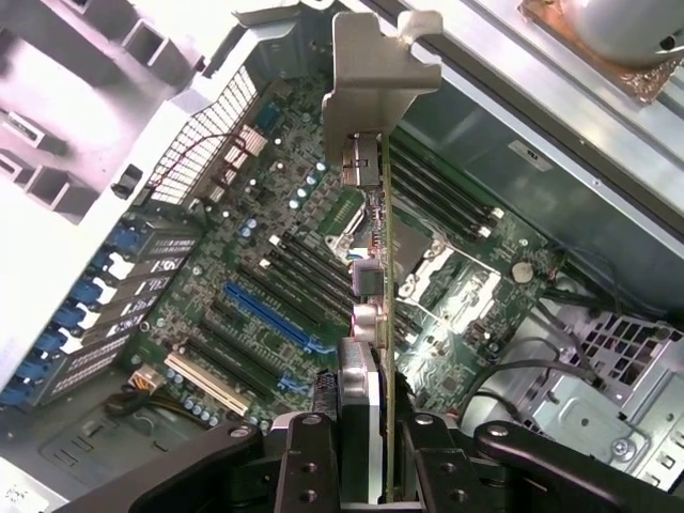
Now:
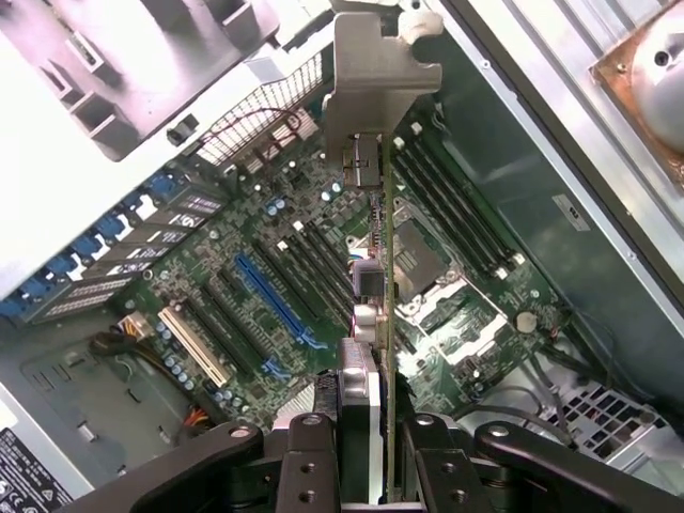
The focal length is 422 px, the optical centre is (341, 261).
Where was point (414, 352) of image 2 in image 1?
[420, 331]
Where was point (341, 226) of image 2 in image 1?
[317, 228]
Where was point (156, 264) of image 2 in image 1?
[150, 314]
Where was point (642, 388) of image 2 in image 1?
[652, 305]
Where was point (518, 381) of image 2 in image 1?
[531, 331]
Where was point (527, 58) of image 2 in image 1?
[454, 14]
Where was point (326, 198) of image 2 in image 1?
[294, 205]
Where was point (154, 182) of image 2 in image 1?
[117, 238]
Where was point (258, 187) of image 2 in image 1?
[226, 213]
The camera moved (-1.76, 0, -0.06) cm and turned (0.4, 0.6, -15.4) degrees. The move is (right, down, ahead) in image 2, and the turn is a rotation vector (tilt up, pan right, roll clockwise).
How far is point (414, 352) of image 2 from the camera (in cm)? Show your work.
In image 1: (420, 331)
Lens distortion: small
Corrected for the turn = (420, 331) rotated by (-0.4, -0.6, 15.4) degrees = (394, 352)
Shift in x = 394 - 414 = -20 px
Pixels from centre = 394 - 341 = 53 px
Depth = (focal length * move right - pixels from centre * move ahead) / shift = (422 * (-1.76) - 53 * (-0.06)) / (-20) = (-742.72 - (-3.18)) / (-20) = -739.54 / (-20) = 37.0 cm
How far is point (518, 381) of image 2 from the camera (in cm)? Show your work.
In image 1: (531, 331)
Lens distortion: small
Corrected for the turn = (531, 331) rotated by (-0.4, -0.6, 15.4) degrees = (500, 381)
Shift in x = 500 - 518 = -18 px
Pixels from centre = 500 - 341 = 159 px
Depth = (focal length * move right - pixels from centre * move ahead) / shift = (422 * (-1.76) - 159 * (-0.06)) / (-18) = (-742.72 - (-9.54)) / (-18) = -733.18 / (-18) = 40.7 cm
